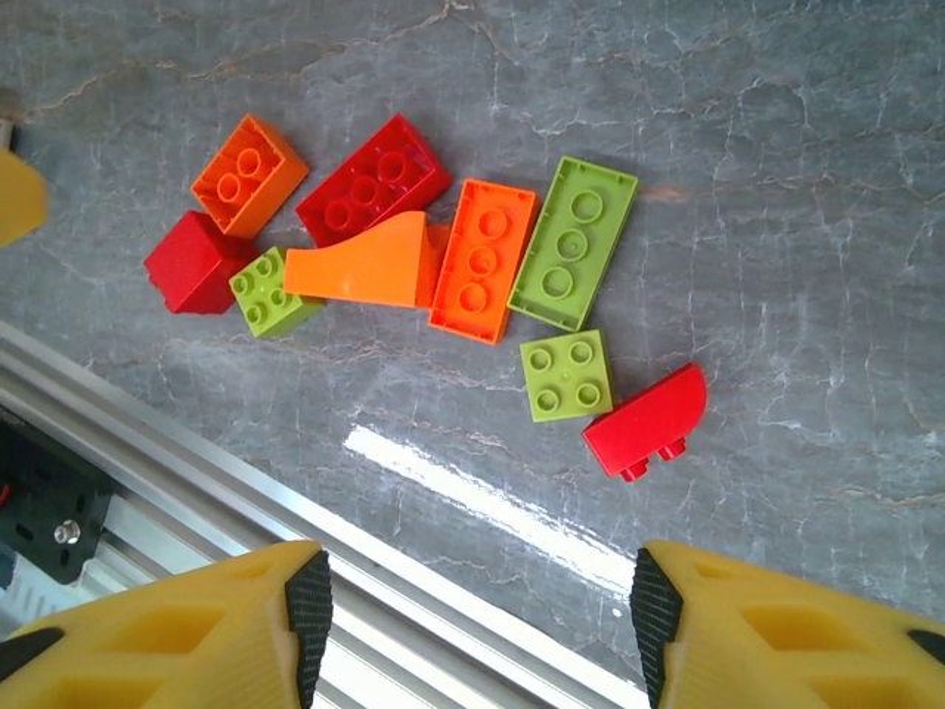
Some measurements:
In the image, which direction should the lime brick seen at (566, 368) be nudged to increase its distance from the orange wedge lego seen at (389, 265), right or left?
right

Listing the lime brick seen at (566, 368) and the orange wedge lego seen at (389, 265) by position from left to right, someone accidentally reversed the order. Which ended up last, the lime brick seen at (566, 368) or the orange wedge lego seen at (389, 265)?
the orange wedge lego

